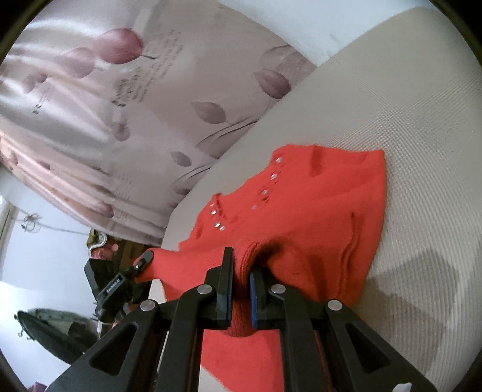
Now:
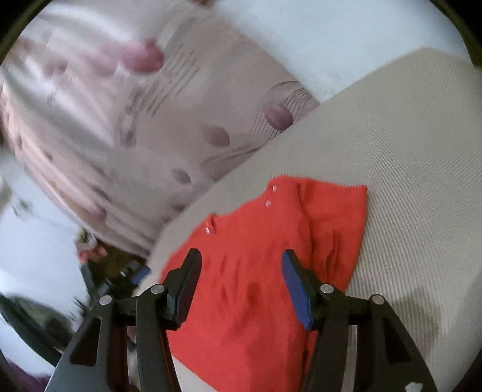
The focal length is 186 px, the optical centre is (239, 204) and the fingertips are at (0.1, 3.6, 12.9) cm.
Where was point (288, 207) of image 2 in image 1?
[296, 178]
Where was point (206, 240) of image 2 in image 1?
[214, 223]
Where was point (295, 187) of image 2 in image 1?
[301, 156]
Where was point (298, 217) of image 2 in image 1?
[308, 190]
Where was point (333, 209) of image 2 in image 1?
[347, 178]
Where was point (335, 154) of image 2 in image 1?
[341, 117]
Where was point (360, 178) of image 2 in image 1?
[372, 140]
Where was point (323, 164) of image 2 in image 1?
[329, 128]
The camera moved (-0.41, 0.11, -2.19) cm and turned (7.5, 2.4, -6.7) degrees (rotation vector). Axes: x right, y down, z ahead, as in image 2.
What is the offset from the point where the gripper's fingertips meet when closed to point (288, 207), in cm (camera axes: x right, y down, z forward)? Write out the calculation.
Same point in image 1: (296, 178)
Lens distortion: small
With the camera's turn undone = (296, 178) rotated by (-7.5, -2.4, 6.7) degrees = (288, 209)
Parallax in y = 209 - 207 = 2 px, too small to triangulate
Estimated depth ≈ 20.1 cm
Right of the camera = (x - centre x) · depth / focal length = (288 - 239) · 20.1 / 186 = 5.3 cm
Down from the camera = (y - centre y) · depth / focal length = (207 - 204) · 20.1 / 186 = 0.3 cm
Offset = (right, down, depth) - fingertips = (5.3, 0.3, 20.1) - (0.1, 3.6, 12.9) = (5.2, -3.3, 7.2) cm
Between the fingers? no
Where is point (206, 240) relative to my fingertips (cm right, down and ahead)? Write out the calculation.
Same point in image 1: (214, 223)
Lens distortion: small
With the camera's turn undone = (214, 223) rotated by (-7.5, -2.4, 6.7) degrees = (202, 245)
Parallax in y = 245 - 240 = 5 px, too small to triangulate
Estimated depth ≈ 36.0 cm
Right of the camera ≈ -6.7 cm
Down from the camera ≈ 7.3 cm
Offset = (right, down, depth) - fingertips = (-6.7, 7.3, 36.0) - (0.1, 3.6, 12.9) = (-6.8, 3.7, 23.1) cm
Between the fingers? no
